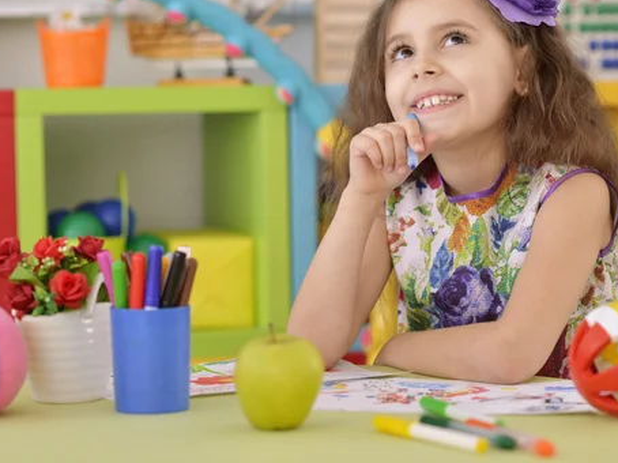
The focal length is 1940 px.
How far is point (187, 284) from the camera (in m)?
1.748
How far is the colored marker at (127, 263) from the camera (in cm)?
176.4
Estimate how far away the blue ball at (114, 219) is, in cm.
387.3
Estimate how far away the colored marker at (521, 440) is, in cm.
156.5
